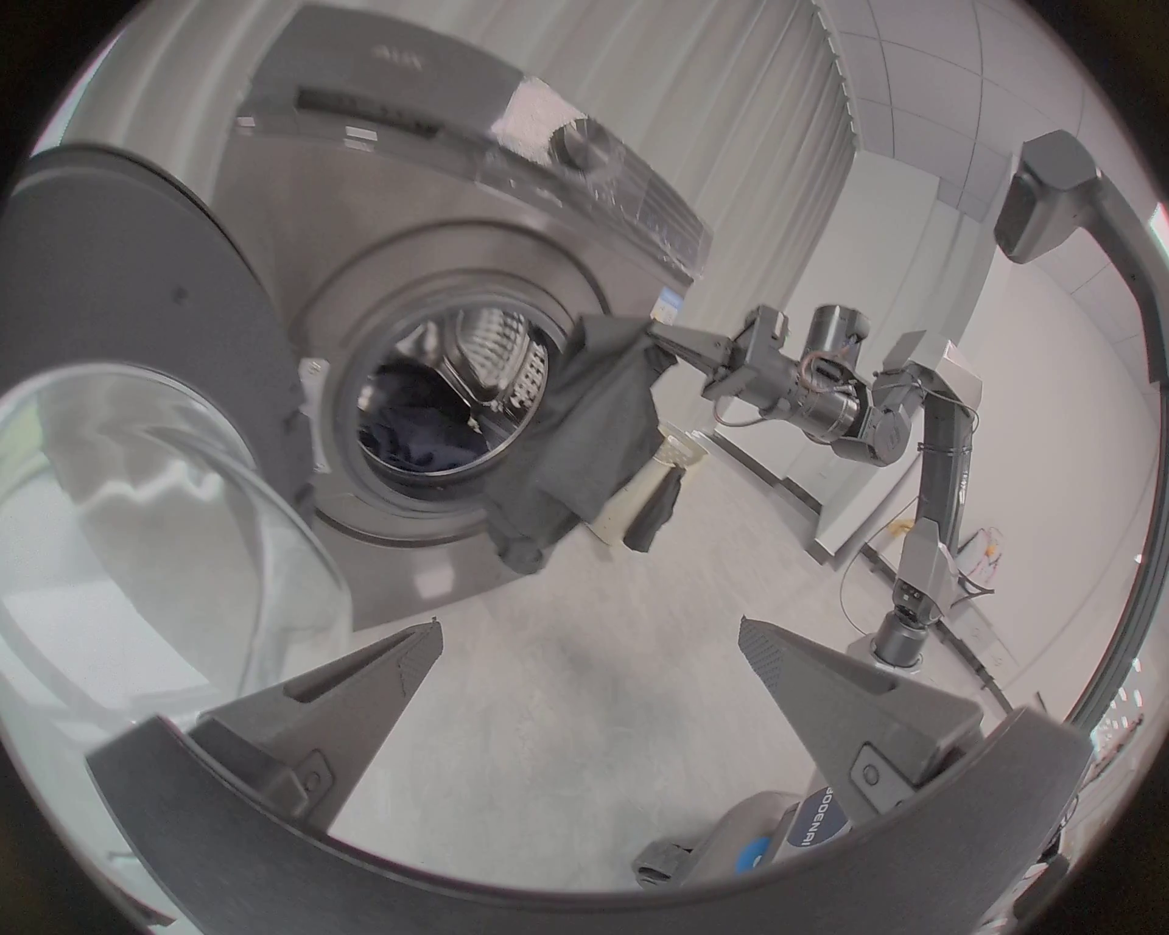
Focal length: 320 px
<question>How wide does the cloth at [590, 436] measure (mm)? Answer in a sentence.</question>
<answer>For the cloth at [590, 436], the width is 111 millimeters.</answer>
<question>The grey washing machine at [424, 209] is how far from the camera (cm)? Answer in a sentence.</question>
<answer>The grey washing machine at [424, 209] is at a depth of 20.1 centimeters.</answer>
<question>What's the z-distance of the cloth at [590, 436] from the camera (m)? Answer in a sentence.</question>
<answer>Relative to the camera, the cloth at [590, 436] sits at a depth of 0.279 meters.</answer>
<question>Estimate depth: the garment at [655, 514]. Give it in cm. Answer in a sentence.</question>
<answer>The garment at [655, 514] has a depth from the camera of 87.1 centimeters.</answer>
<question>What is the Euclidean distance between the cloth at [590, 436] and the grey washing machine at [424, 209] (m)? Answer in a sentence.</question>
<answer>Measured in 3D, the distance from the cloth at [590, 436] to the grey washing machine at [424, 209] is 0.247 meters.</answer>
